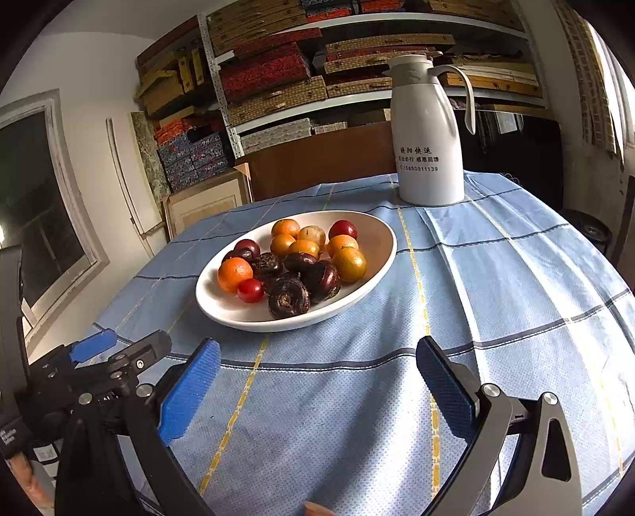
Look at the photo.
The surface at (343, 151) has a depth from the camera of 44.3 inches.
The surface at (308, 328) has a depth from the camera of 9.2 inches.
The surface at (368, 100) has a depth from the camera of 38.6 inches.
The surface at (439, 304) has a depth from the camera of 8.5 inches.
The surface at (183, 198) has a depth from the camera of 50.9 inches.
The surface at (394, 304) has a depth from the camera of 9.2 inches.
The surface at (258, 162) is at a depth of 47.5 inches.
In the real scene, the surface at (368, 100) and the surface at (258, 162) are separated by 26.2 inches, point to point.
